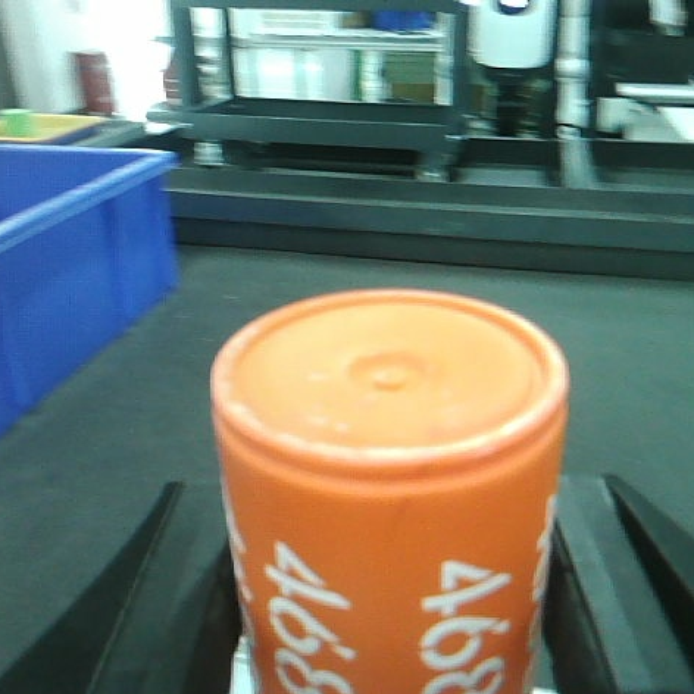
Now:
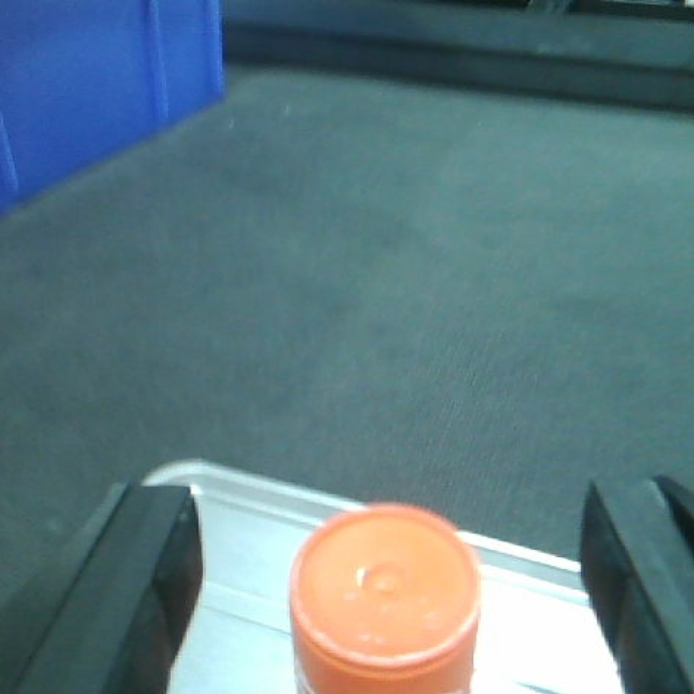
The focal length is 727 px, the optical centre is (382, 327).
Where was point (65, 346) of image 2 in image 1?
[86, 539]
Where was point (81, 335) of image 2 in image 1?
[96, 529]
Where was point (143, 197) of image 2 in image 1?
[123, 396]
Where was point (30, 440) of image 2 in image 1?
hidden
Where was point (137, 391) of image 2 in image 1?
hidden
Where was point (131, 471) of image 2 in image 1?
hidden
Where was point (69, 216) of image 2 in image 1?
[68, 421]
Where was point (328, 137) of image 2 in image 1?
hidden
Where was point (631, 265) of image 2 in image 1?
hidden
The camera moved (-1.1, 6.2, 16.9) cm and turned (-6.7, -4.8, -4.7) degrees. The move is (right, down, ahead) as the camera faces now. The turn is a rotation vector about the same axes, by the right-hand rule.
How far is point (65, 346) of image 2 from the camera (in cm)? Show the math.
Same point in image 1: (86, 539)
Lens distortion: small
Corrected for the turn = (86, 539) rotated by (6.7, 4.8, 4.7) degrees = (149, 424)
Parallax in x = 149 - 65 = 84 px
Pixels from centre = 149 - 382 = -233 px
Depth = (focal length · move right - pixels from centre · move ahead) / parallax = (727 · (-1.1) - (-233) · 16.9) / 84 = (-799.7 - (-3937.7)) / 84 = 3138 / 84 = 37.4 cm
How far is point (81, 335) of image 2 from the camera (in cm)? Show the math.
Same point in image 1: (96, 529)
Lens distortion: small
Corrected for the turn = (96, 529) rotated by (6.7, 4.8, 4.7) degrees = (159, 415)
Parallax in y = 415 - 335 = 80 px
Pixels from centre = 415 - 327 = 88 px
Depth = (focal length · move down - pixels from centre · move ahead) / parallax = (727 · 6.2 - 88 · 16.9) / 80 = (4507.4 - 1487.2) / 80 = 3020.2 / 80 = 37.8 cm
